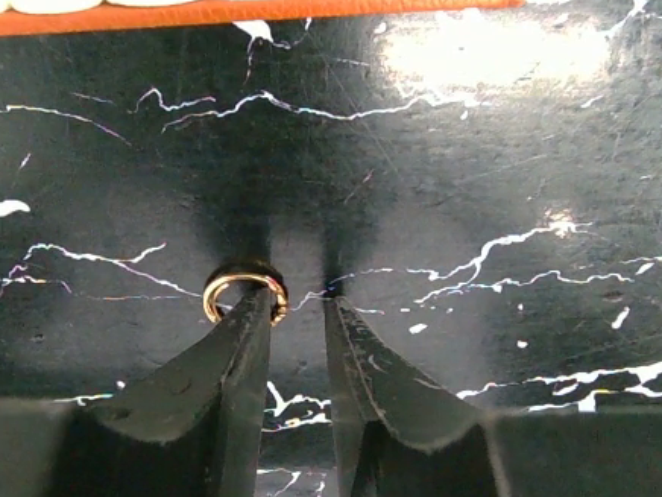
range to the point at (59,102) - 4.7 inches.
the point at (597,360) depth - 6.7 inches.
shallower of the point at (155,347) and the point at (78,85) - The point at (78,85).
